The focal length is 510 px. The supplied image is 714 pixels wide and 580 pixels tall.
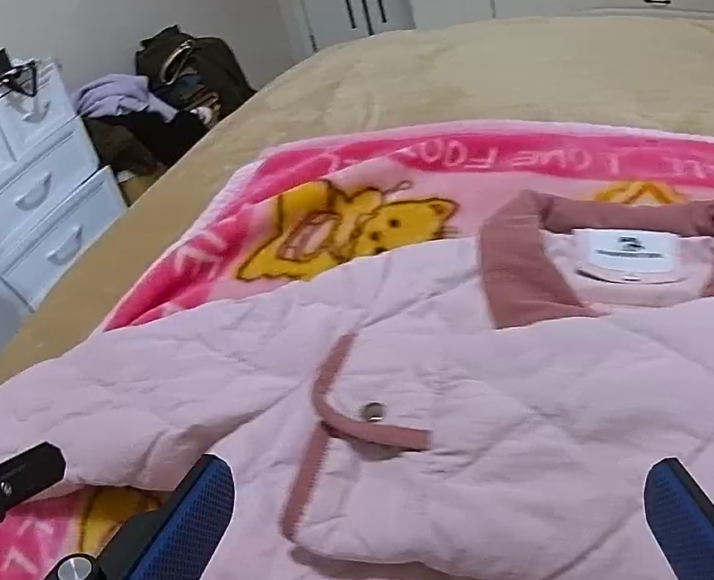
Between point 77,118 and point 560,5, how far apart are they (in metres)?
2.071

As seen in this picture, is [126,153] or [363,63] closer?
[363,63]

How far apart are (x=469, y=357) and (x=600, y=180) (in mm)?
318

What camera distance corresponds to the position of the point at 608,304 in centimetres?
33.0

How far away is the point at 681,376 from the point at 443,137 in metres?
0.470

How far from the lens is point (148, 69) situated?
1.888m

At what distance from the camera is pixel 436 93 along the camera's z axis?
2.893 feet

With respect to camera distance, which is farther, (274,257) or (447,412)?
(274,257)

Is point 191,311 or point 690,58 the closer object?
point 191,311

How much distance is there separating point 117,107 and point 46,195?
0.392 meters

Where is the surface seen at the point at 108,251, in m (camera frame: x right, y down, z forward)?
(-0.388, -0.063, 0.724)

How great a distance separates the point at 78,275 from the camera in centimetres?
69.7

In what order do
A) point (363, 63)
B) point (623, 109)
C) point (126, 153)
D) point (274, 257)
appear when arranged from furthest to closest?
point (126, 153) → point (363, 63) → point (623, 109) → point (274, 257)

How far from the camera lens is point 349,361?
32.2 cm

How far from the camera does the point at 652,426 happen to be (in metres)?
0.214

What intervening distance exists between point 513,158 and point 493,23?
1029 mm

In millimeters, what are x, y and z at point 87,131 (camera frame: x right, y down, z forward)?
(-897, -520, 1450)

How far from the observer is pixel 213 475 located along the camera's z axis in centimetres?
10.6

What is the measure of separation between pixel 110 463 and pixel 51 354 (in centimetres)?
31.2

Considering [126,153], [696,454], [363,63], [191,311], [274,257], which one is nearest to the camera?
[696,454]

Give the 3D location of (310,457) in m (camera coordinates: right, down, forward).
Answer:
(-0.028, 0.093, 0.274)

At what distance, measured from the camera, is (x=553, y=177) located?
518 mm

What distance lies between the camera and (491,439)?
0.801 feet
